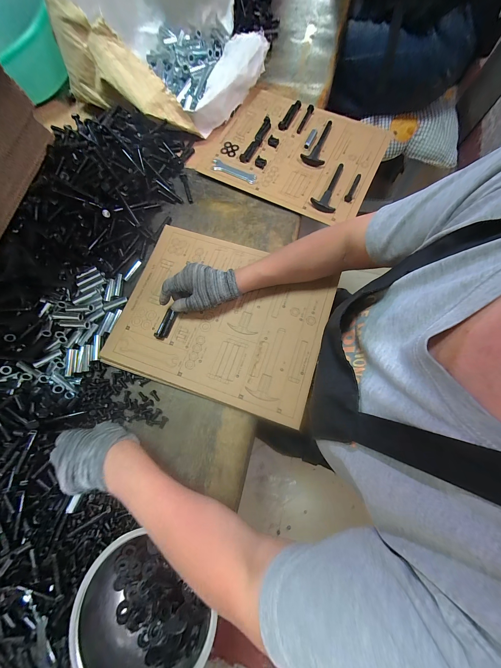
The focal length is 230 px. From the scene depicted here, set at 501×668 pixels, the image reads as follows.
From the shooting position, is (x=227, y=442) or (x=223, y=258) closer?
(x=227, y=442)

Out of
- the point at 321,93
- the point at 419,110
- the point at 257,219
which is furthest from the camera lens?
the point at 419,110

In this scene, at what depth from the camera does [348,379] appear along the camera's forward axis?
246 millimetres

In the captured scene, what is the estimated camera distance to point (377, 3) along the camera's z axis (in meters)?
0.651

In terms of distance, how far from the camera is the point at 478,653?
4.38 inches

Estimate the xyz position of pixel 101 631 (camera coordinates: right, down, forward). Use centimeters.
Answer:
(-18.7, 37.4, 29.0)

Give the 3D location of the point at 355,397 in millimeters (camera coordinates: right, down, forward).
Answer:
(106, 65, 235)

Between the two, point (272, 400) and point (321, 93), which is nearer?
point (272, 400)

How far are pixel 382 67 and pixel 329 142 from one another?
16.29 inches

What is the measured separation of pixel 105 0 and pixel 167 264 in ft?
1.850

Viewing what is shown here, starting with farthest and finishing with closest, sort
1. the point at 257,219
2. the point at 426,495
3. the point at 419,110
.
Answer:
the point at 419,110 → the point at 257,219 → the point at 426,495

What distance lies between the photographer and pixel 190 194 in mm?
499

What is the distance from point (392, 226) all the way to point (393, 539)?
308 mm

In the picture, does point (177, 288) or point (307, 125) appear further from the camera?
point (307, 125)

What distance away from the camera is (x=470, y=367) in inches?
6.22

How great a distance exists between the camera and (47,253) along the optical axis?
43.8 cm

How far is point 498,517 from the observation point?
124mm

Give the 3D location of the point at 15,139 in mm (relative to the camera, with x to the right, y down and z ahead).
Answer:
(-360, -298, 354)

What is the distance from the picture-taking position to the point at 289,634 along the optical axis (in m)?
0.176

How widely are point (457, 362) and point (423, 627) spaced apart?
0.519 ft

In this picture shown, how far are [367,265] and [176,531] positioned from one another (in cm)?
42.7

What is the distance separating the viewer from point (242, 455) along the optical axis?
382mm

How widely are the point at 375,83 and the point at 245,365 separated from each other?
0.926 metres
